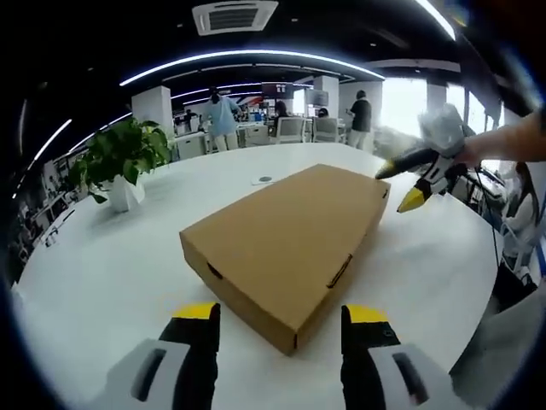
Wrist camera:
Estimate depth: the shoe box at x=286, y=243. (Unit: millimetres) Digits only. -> 150
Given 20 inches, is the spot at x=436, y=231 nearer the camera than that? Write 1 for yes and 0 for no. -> 1
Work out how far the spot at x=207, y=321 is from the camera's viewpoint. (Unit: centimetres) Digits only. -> 8.0
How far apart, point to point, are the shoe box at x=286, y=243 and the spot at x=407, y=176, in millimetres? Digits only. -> 731
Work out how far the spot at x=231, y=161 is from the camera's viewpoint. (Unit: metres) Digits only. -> 0.754
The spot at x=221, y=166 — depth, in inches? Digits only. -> 27.0
